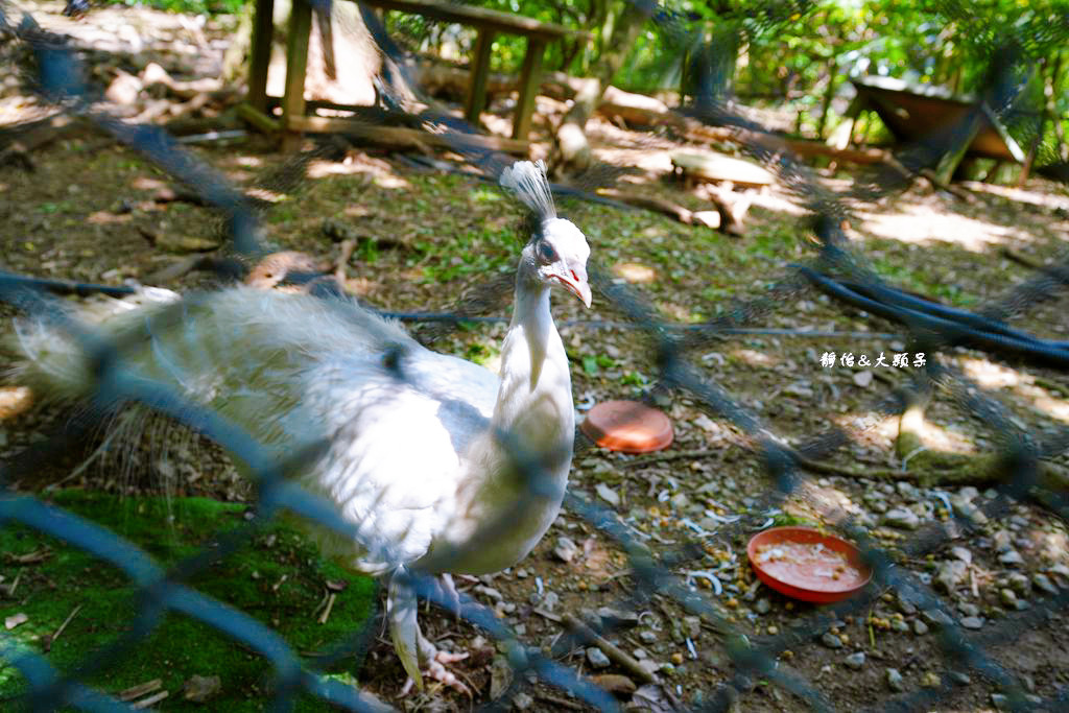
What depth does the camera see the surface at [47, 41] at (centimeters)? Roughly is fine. Approximately 81 cm.
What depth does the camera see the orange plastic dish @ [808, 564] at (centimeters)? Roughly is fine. Approximately 187 cm.
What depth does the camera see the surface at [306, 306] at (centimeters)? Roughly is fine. Approximately 176 cm.
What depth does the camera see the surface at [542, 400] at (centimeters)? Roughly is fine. Approximately 136 cm.
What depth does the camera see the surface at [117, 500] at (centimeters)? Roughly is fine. Approximately 182 cm.
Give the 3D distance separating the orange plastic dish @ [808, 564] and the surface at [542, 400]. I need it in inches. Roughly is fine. Approximately 28 in.
